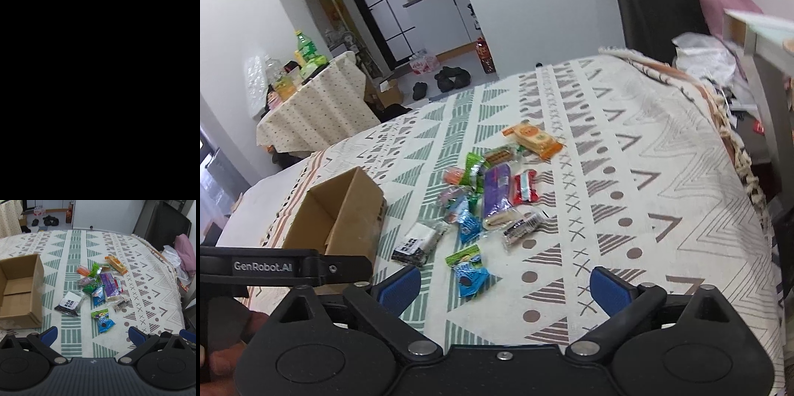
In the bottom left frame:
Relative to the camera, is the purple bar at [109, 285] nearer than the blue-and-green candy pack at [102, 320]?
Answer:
no
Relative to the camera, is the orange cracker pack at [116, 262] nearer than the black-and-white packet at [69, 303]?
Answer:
no
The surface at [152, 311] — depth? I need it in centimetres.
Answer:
roughly 36 cm
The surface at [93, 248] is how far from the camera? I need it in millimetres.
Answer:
roughly 497 mm
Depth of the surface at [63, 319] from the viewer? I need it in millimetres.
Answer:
roughly 290 mm
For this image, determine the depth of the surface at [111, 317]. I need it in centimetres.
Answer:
roughly 32 cm
